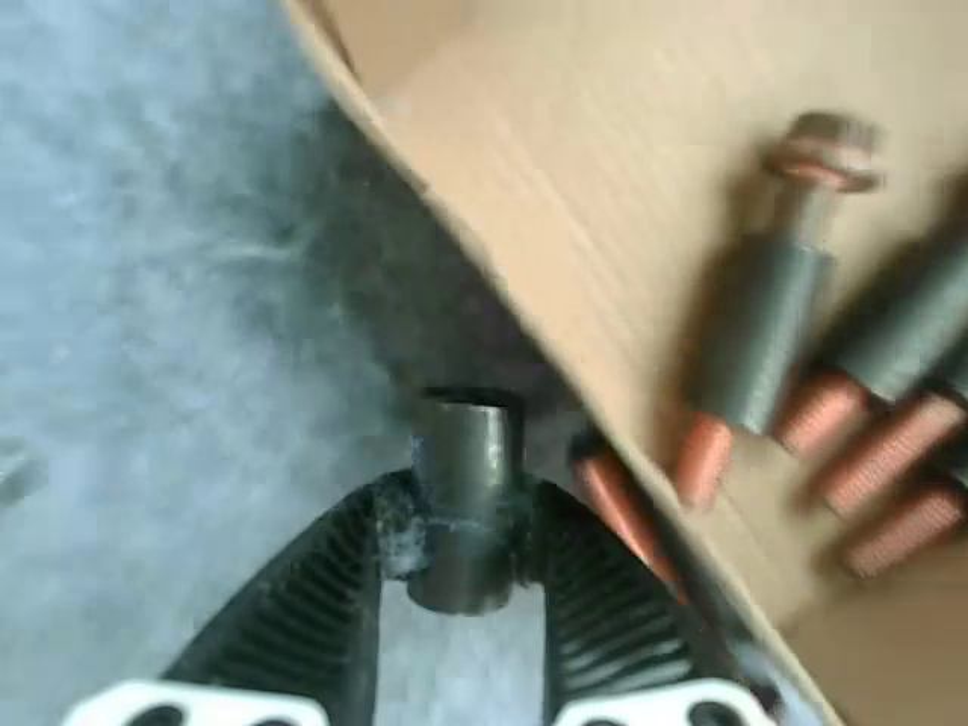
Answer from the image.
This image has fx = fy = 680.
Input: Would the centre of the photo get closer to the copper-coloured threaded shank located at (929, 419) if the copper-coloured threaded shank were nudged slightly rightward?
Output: no
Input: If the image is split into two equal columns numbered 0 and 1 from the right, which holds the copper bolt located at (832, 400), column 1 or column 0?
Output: column 0
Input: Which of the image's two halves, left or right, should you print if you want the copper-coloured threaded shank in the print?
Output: right
